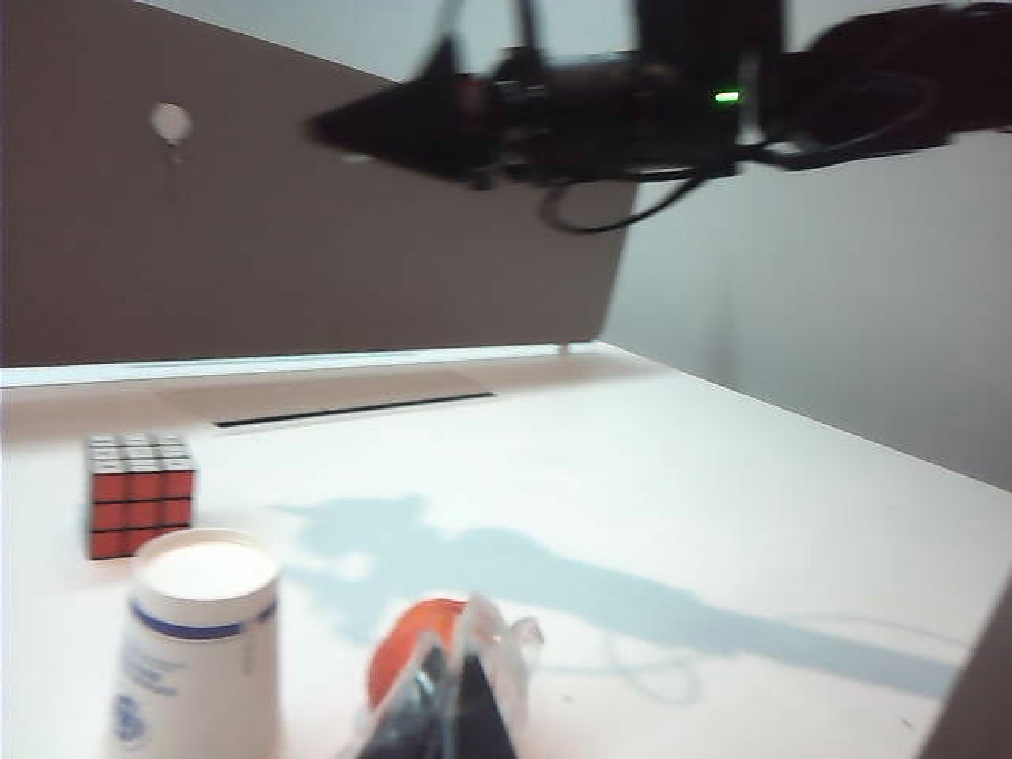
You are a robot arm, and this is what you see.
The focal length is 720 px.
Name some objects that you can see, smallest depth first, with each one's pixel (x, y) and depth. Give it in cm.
- white paper cup: [198, 677]; 27.1 cm
- rubik's cube: [141, 484]; 43.5 cm

